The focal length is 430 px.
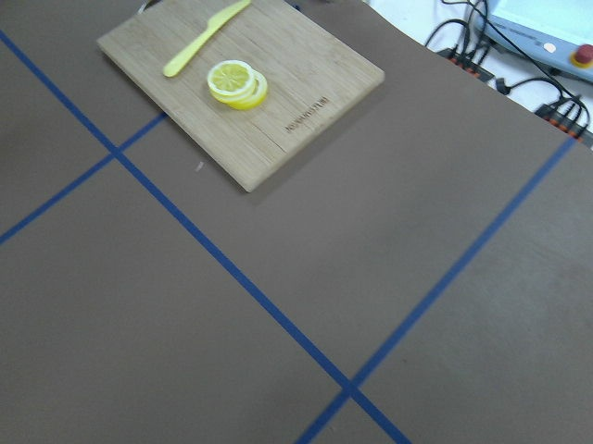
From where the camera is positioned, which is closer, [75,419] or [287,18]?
[75,419]

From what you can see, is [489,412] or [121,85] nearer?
[489,412]

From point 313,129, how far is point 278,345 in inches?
10.18

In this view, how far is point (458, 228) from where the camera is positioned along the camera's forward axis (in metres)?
0.477

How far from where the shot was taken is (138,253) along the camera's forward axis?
48.0 cm

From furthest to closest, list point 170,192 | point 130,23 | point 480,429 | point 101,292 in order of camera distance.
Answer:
point 130,23 → point 170,192 → point 101,292 → point 480,429

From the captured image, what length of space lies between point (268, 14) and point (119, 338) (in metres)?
0.471

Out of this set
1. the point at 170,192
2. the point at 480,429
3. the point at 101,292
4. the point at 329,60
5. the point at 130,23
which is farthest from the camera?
the point at 130,23

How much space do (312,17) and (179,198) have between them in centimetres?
33.0

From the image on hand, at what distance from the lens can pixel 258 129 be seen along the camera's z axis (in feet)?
1.732

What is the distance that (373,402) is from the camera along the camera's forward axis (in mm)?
407

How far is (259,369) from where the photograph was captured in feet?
1.390

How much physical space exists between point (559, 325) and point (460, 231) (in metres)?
0.133

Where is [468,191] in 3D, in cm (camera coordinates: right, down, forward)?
(19.7, -3.4, 49.5)

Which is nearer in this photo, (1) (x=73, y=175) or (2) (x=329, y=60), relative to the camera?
(1) (x=73, y=175)

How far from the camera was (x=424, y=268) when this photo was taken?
459mm

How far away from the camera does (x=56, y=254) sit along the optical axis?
0.484 meters

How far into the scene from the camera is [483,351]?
42.2 cm

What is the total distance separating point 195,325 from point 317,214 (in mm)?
179

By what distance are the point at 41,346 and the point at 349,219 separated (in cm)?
35.3

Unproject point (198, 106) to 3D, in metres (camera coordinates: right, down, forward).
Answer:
(-0.126, -0.145, 0.547)

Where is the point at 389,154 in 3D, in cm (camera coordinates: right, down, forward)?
(11.2, -8.1, 52.0)

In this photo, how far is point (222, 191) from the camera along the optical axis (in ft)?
1.670
